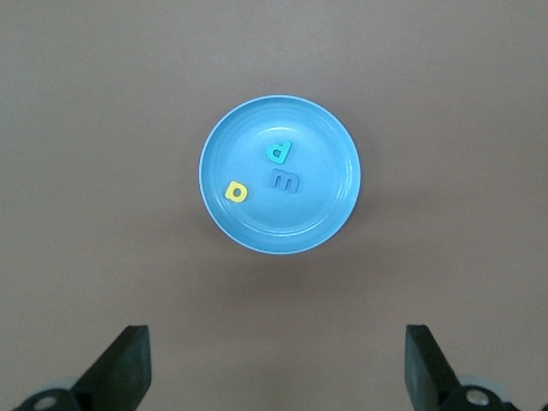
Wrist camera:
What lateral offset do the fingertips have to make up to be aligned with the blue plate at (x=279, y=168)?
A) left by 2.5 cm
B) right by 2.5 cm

A)

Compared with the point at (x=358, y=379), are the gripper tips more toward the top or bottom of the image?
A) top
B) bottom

A)

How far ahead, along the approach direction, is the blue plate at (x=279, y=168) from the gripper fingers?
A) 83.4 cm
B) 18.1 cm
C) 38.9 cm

C)

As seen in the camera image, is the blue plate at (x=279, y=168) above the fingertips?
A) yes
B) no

A)

